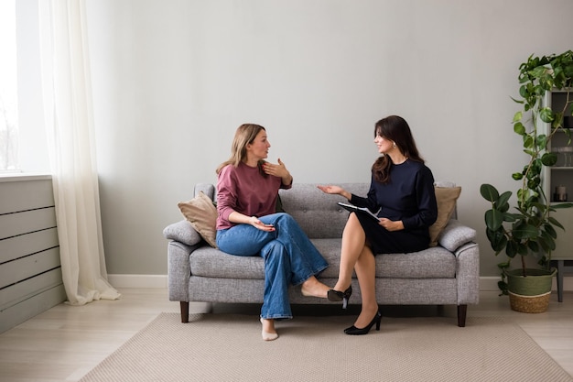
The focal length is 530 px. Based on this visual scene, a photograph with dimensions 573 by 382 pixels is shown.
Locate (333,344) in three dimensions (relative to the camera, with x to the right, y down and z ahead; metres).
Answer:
(0.24, 0.79, 2.70)

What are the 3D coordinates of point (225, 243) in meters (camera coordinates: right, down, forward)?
(-0.35, 0.30, 3.03)

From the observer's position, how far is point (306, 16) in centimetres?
380

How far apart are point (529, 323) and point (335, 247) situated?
3.95 feet

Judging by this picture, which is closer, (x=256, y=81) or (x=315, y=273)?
(x=315, y=273)

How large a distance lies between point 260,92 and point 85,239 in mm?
1626

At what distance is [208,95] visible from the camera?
3908 millimetres

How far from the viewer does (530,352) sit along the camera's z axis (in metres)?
2.57

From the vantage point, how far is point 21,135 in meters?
3.71

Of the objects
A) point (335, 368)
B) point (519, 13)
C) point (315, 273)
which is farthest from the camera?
point (519, 13)

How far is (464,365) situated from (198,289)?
149 centimetres

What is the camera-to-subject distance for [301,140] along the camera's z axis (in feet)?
12.7

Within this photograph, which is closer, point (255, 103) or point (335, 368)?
point (335, 368)

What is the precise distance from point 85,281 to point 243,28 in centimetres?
214

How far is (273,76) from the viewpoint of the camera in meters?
3.85

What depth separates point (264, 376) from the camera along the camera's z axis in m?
2.30

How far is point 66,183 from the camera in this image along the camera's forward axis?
3553 mm

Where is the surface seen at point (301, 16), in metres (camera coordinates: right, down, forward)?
(0.11, -1.26, 3.80)

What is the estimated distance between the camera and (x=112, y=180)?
4.02 m

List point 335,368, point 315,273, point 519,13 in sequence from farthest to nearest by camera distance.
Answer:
point 519,13 > point 315,273 > point 335,368

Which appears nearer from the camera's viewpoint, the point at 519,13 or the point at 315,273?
the point at 315,273

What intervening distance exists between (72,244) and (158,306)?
2.43 ft

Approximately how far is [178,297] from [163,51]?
6.18 ft
